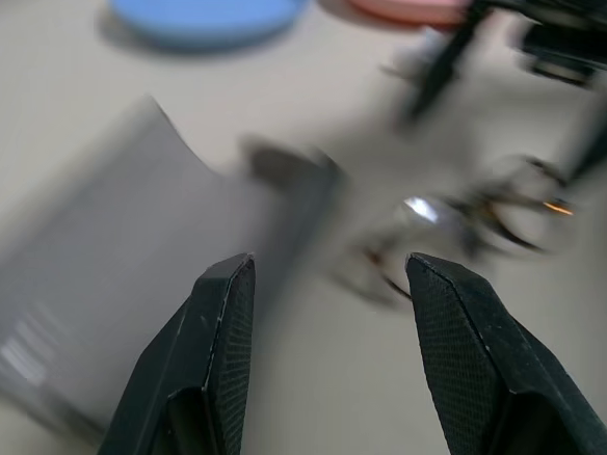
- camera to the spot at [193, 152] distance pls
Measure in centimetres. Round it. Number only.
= 25
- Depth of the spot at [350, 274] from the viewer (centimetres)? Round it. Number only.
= 19
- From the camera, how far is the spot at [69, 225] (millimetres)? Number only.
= 210
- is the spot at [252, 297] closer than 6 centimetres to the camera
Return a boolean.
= false
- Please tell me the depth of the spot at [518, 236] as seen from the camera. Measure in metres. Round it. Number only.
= 0.21
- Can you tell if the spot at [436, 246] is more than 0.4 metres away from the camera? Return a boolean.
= false
